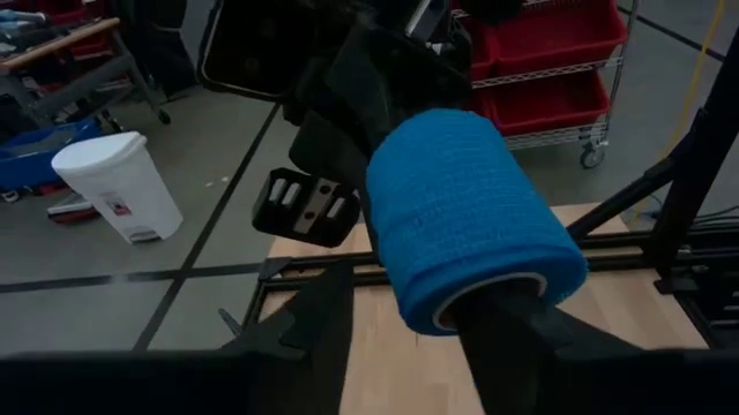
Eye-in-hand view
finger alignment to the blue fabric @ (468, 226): right 1.1cm and up 2.4cm
